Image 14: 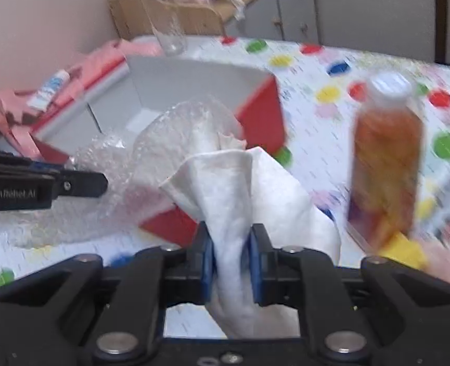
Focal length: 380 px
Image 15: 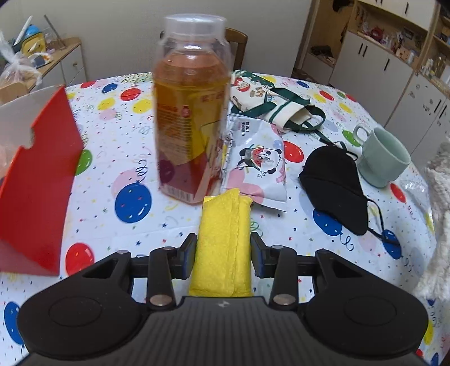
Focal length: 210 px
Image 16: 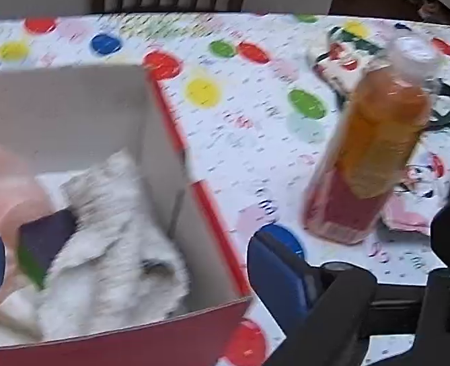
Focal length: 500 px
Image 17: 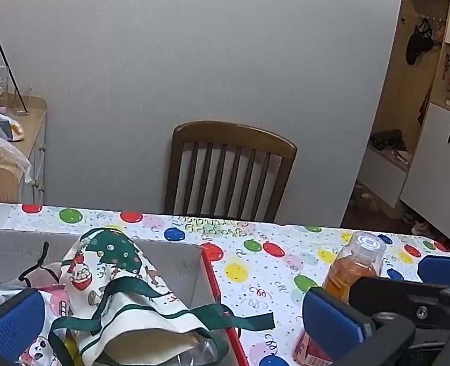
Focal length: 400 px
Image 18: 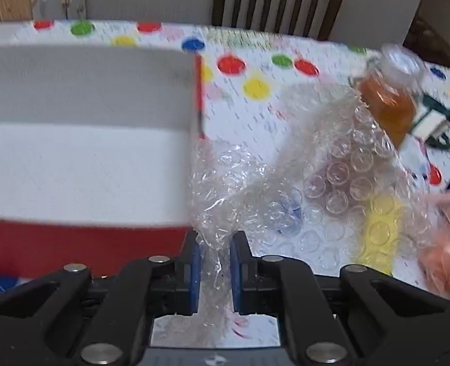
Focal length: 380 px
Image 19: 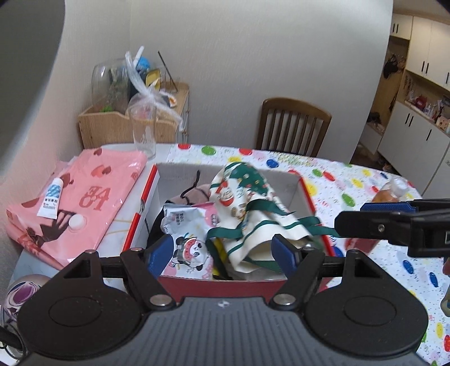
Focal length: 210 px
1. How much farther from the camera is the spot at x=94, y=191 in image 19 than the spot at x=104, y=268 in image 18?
5.2 inches
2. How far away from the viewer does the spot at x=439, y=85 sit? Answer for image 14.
21.0 inches
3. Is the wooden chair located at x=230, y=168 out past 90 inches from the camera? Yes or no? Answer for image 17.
no
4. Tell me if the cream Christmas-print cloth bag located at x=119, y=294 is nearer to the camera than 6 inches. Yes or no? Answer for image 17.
no
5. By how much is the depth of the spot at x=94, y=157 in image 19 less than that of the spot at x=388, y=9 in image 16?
86.1 inches
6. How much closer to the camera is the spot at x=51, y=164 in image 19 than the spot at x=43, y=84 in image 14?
15.0 inches
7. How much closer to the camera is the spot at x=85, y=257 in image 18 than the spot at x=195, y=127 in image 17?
43.0 inches
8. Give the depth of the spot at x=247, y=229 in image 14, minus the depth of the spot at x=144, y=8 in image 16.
-46.5 inches
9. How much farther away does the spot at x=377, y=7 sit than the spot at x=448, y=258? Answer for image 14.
33.2 inches
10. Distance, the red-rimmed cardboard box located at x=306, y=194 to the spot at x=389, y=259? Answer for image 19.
11.7 inches
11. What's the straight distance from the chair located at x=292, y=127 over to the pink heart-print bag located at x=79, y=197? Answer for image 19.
49.1 inches
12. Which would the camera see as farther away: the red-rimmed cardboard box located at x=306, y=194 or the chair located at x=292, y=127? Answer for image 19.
the chair
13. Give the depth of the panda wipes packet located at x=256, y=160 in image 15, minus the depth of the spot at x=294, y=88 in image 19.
-34.3 inches
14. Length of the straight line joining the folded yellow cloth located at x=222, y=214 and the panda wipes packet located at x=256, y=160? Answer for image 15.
4.6 inches
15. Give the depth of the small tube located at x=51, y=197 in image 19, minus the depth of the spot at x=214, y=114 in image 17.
-40.7 inches
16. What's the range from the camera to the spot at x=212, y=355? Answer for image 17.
14.0 inches
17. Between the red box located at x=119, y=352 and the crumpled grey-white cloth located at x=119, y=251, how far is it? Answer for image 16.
2.6 inches
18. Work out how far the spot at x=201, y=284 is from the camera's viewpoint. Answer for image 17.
19.1 inches
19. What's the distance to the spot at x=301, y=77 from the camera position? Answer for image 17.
57.0 inches
